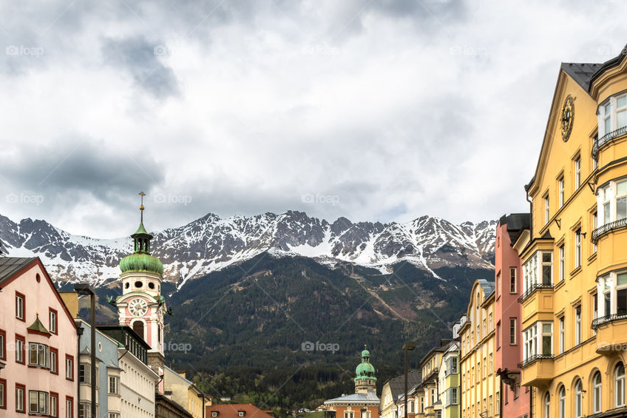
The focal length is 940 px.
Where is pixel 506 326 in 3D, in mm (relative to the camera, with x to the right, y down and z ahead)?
(10673, 6516, 52360)

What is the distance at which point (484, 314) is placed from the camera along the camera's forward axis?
214 ft

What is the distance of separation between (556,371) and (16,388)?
31.2m

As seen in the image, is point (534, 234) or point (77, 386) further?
point (77, 386)

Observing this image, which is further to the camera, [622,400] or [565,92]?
[565,92]

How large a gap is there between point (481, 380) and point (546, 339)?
25.3 m

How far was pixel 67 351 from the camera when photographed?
210 feet

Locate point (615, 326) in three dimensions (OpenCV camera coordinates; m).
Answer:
(10.13, 3.94, 31.73)

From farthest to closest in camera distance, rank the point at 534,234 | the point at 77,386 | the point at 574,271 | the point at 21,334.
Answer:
1. the point at 77,386
2. the point at 21,334
3. the point at 534,234
4. the point at 574,271

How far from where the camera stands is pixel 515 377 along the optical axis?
53161 mm

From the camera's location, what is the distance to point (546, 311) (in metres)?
43.5

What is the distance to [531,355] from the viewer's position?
45.0m

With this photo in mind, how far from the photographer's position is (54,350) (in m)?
61.1

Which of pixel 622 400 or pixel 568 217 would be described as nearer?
pixel 622 400

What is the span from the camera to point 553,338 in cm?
4330

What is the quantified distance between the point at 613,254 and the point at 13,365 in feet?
120

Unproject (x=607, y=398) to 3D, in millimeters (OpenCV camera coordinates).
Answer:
(10634, 6849, 34201)

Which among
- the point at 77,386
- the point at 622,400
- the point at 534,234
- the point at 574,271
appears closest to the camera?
the point at 622,400

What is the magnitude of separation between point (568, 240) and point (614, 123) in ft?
29.2

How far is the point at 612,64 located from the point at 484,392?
38878mm

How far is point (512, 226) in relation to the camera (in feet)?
169

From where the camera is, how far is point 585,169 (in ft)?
124

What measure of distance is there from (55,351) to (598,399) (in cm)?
3758
